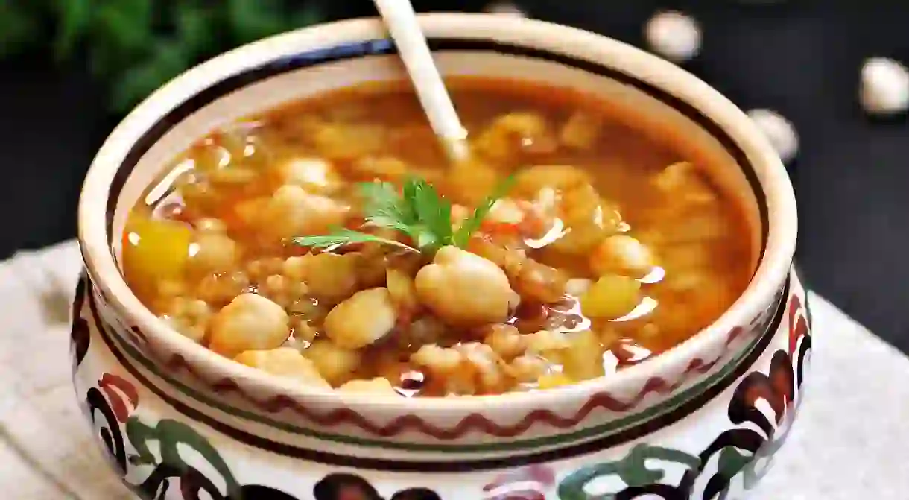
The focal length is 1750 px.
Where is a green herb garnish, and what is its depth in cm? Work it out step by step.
Location: (410, 218)
Edges: (292, 240), (504, 194)
Size in pixels = √((504 - 292)² + (240 - 194)²) = 217 px
Physical size ≈ 3.6 cm
Distance = focal length × physical size / size in pixels = 1750 × 3.6 / 217 = 29.0 cm
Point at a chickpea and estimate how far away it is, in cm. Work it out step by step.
Location: (465, 288)
Edges: (418, 272), (509, 304)
Size in pixels = √((509 - 418)² + (304 - 272)²) = 96 px
Physical size ≈ 1.5 cm
Distance = focal length × physical size / size in pixels = 1750 × 1.5 / 96 = 27.3 cm
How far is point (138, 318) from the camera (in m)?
0.256
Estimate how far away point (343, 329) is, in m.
0.273
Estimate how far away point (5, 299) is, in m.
0.352
